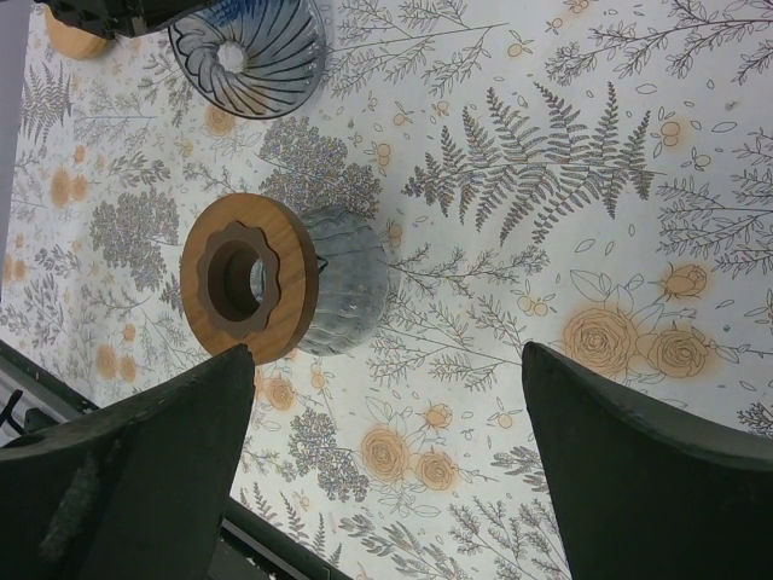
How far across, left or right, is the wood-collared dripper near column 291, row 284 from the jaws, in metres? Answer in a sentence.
Measured sideways from the fingers, the position of the wood-collared dripper near column 291, row 284 is 0.051 metres to the left.
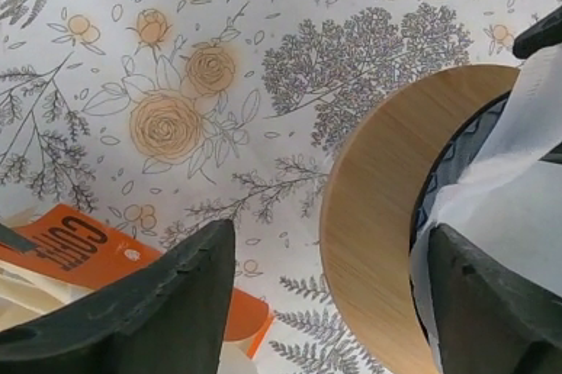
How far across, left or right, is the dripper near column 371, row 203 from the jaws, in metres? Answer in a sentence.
Measured sideways from the fingers, the position of the dripper near column 371, row 203 is 0.014 metres to the right.
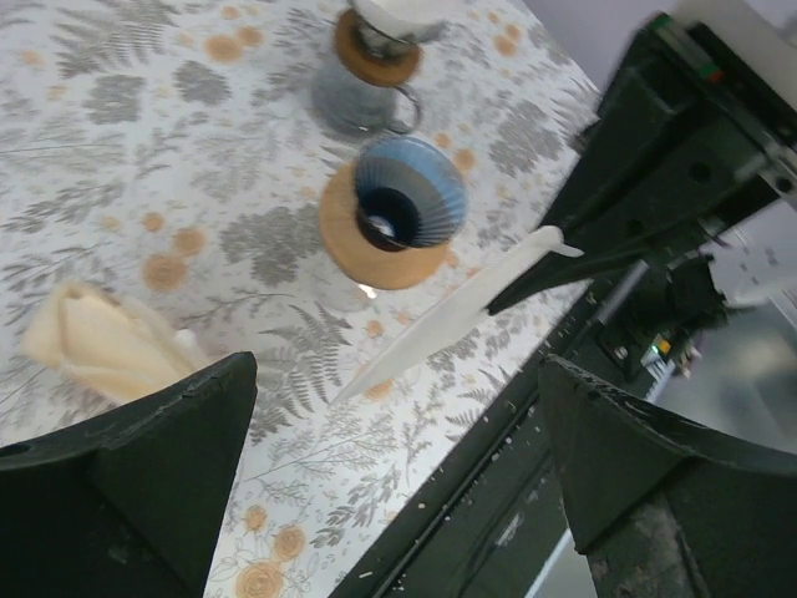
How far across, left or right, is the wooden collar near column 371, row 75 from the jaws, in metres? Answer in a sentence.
Measured sideways from the fingers, the position of the wooden collar near column 371, row 75 is 0.031 metres to the left.
